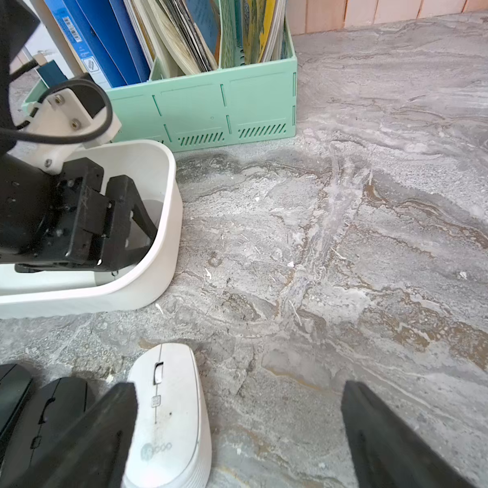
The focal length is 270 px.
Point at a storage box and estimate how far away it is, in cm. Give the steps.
Position in the image: (228, 105)
Edge pixels: (143, 83), (296, 63)
Size in the image = √((296 − 143)² + (83 − 63)²) = 154 px
True size ≈ 16.9 cm
Depth = focal length × true size / size in the image = 270 × 16.9 / 154 = 29.6 cm
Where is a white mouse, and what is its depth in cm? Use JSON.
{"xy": [168, 461], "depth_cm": 16.9}
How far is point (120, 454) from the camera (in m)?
0.082
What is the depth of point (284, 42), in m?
0.329
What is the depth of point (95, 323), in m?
0.263
